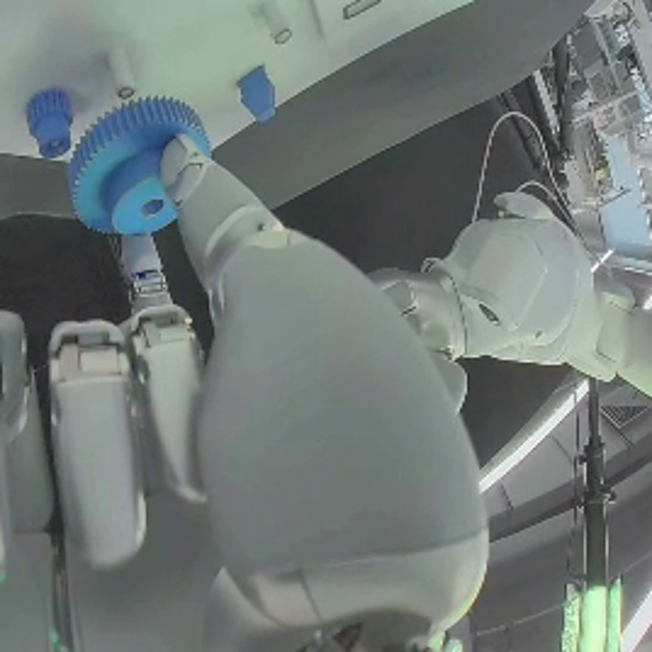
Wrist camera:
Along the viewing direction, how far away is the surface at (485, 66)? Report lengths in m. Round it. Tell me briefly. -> Roughly 0.36 m.
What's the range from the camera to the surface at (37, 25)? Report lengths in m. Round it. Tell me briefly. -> The depth is 0.06 m.
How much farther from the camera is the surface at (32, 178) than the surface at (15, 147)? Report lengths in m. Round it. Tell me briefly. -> 0.04 m, approximately.
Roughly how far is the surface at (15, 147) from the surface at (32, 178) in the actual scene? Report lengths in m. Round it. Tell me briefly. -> About 0.05 m apart.
